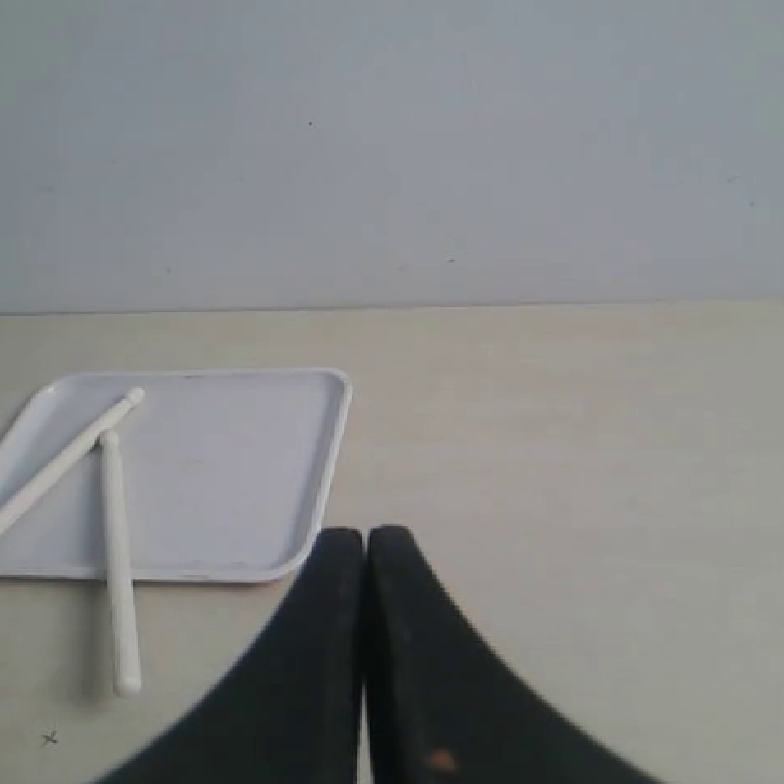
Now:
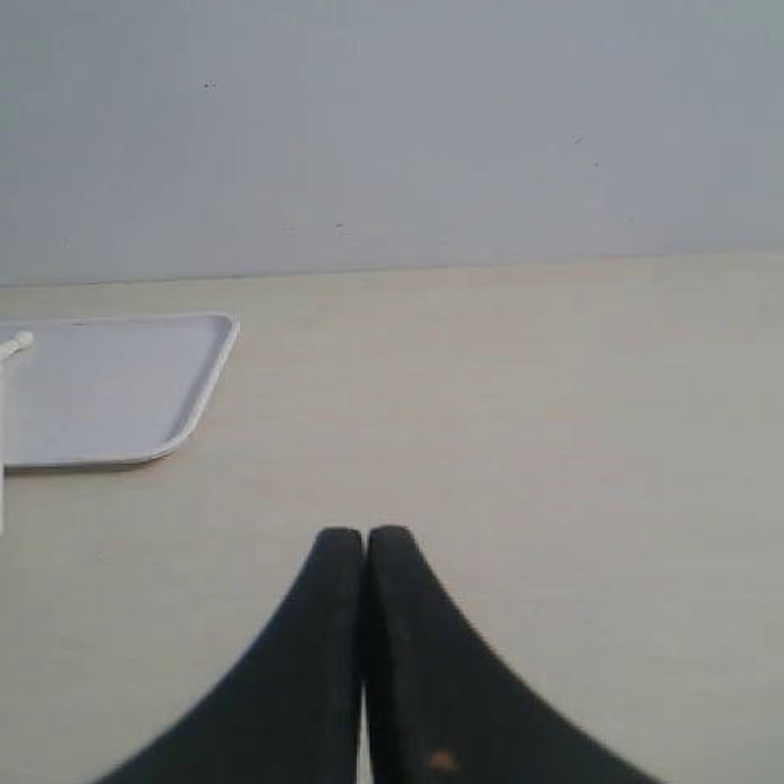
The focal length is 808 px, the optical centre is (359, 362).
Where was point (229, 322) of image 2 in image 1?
[341, 385]
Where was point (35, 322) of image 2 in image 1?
[146, 374]
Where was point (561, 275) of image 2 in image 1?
[702, 323]
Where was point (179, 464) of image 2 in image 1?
hidden
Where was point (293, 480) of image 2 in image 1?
hidden
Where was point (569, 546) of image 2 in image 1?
[730, 742]
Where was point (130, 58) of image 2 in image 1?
[228, 97]
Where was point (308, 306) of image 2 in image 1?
[421, 358]
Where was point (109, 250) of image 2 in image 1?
[211, 282]
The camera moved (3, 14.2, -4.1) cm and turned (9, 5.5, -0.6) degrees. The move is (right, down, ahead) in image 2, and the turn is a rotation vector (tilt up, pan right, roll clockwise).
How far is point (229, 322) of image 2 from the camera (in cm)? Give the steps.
Match in image 1: (341, 385)
Lens distortion: small
Corrected for the turn = (341, 385) rotated by (-9, -5.5, 0.6) degrees = (261, 514)
Parallax in y = 514 - 322 = 192 px
Pixels from centre = 514 - 362 = 152 px
Depth = (focal length * move down - pixels from centre * move ahead) / parallax = (808 * 14.2 - 152 * (-4.1)) / 192 = (11473.6 - (-623.2)) / 192 = 12096.8 / 192 = 63.0 cm
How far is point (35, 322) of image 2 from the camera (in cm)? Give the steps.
Match in image 1: (146, 374)
Lens distortion: small
Corrected for the turn = (146, 374) rotated by (-9, -5.5, 0.6) degrees = (56, 502)
Parallax in y = 502 - 322 = 180 px
Pixels from centre = 502 - 362 = 140 px
Depth = (focal length * move down - pixels from centre * move ahead) / parallax = (808 * 14.2 - 140 * (-4.1)) / 180 = (11473.6 - (-574)) / 180 = 12047.6 / 180 = 66.9 cm
